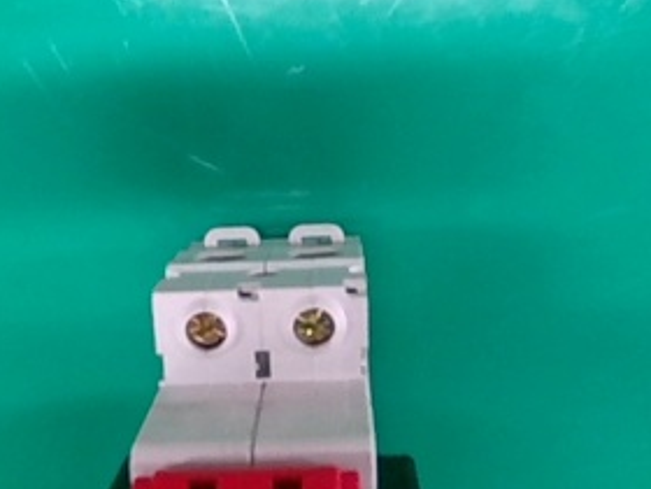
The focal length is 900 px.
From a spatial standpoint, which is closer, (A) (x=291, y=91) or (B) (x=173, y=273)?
(B) (x=173, y=273)

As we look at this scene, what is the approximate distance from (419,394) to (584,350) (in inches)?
1.46

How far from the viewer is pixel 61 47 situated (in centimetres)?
18.4

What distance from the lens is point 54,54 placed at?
185 millimetres

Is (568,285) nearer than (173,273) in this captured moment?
No

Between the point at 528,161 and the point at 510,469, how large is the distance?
6.9 cm

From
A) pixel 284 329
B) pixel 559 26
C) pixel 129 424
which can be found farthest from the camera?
pixel 129 424

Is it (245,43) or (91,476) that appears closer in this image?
(245,43)

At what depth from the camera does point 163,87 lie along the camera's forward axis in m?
0.186

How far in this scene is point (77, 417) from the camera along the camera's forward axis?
205 mm

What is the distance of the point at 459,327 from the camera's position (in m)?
0.197

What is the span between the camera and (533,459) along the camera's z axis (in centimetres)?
20.4

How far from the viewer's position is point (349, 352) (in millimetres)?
155

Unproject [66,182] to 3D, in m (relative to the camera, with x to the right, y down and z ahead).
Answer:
(-0.055, -0.013, 0.192)

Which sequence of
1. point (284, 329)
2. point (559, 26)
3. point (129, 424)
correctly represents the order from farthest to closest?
point (129, 424)
point (559, 26)
point (284, 329)

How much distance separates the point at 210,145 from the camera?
18.9 centimetres

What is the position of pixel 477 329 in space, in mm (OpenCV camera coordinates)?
(33, 18, 197)

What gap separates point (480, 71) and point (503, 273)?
0.044 meters

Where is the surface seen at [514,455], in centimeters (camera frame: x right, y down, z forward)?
(4.2, 4.7, 20.4)

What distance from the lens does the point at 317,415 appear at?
0.145 metres

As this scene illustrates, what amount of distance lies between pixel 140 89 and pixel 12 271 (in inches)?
1.94

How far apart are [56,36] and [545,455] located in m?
0.139

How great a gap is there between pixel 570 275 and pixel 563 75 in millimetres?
43
